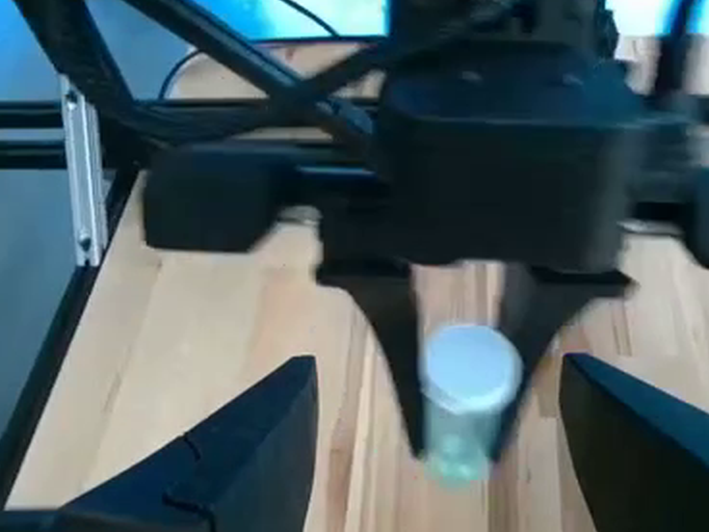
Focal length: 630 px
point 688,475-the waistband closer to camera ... Not in this picture.
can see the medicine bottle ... Yes.
